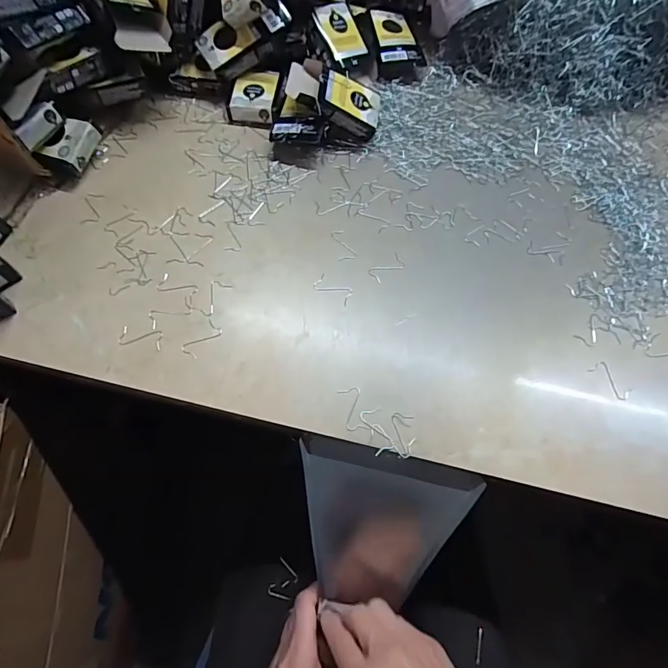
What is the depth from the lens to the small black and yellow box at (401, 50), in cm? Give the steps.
Edge pixels: (393, 12), (404, 81)
Real span across the view ~ 8.5 cm
Span in the image = sqrt((404 - 393)**2 + (81 - 12)**2) = 70 px
Focal length ~ 420 px
Distance = focal length * real span / span in the image = 420 * 8.5 / 70 = 51.0 cm
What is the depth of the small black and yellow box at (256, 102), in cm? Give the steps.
Edge pixels: (253, 72), (253, 125)
Real span across the view ~ 5.9 cm
Span in the image = 125 - 72 = 53 px
Distance = focal length * real span / span in the image = 420 * 5.9 / 53 = 46.8 cm
